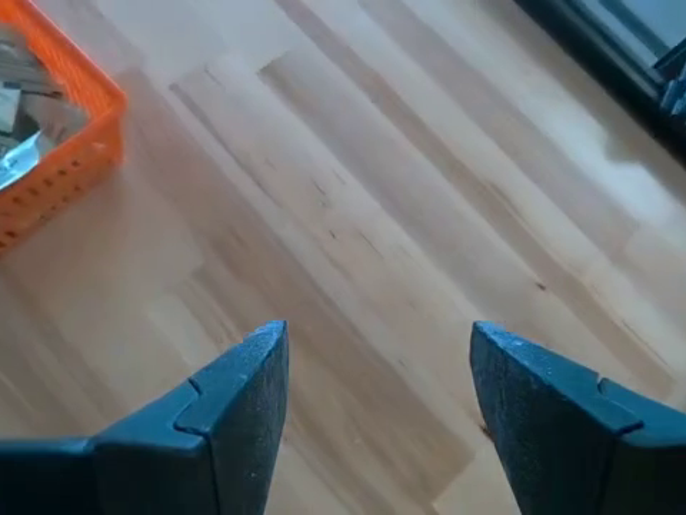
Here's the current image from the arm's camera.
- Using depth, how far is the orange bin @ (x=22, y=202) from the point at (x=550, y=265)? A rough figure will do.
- 28 cm
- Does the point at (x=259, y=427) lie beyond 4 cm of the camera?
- Yes
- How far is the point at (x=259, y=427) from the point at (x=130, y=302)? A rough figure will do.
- 18 cm
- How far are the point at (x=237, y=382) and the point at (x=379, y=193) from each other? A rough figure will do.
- 21 cm
